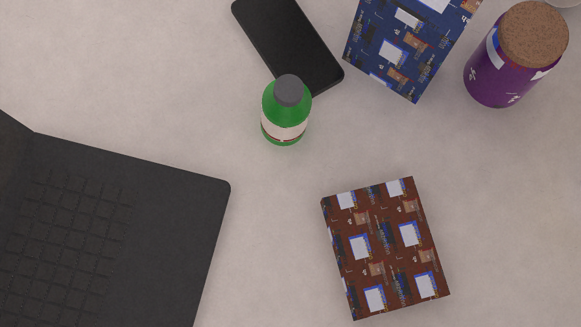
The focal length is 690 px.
Which is further off, the jar seen at 515,54 or the phone seen at 288,42?
The phone is farther.
Find the depth of the bottle seen at 285,110.
27.1 in, roughly.
Judge whether the box seen at 384,248 lies more than 50 in away from the camera. (yes/no)
No.
Guess how far point 530,248 is from the lens.
I'd estimate 29.7 in.
